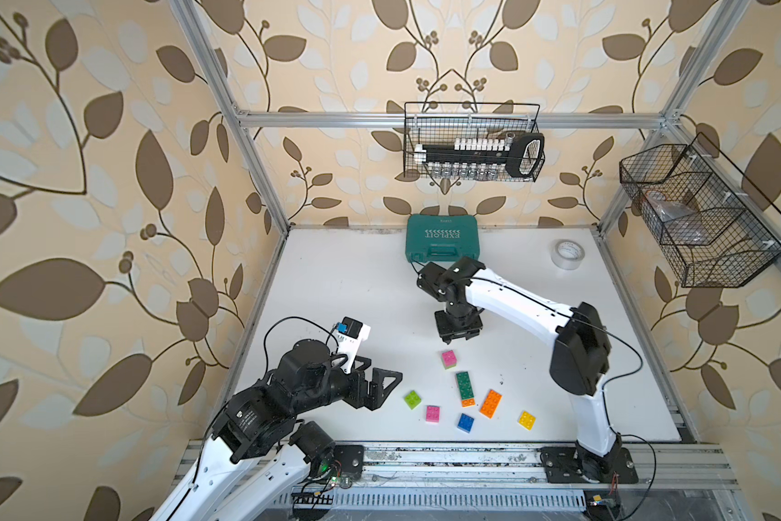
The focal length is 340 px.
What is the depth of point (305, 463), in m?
0.627
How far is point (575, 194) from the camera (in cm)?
114.7
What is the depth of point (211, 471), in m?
0.438
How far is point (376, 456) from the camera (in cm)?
77.1
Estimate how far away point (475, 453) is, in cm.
77.7
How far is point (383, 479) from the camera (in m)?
0.741
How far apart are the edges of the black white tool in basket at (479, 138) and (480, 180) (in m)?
0.112
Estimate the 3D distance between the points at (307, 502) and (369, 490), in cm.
14.3
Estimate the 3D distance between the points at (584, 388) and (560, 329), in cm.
9.9
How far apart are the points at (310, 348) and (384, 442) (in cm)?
41.7
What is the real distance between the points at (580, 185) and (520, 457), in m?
0.844
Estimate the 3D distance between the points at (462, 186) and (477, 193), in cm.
6.2
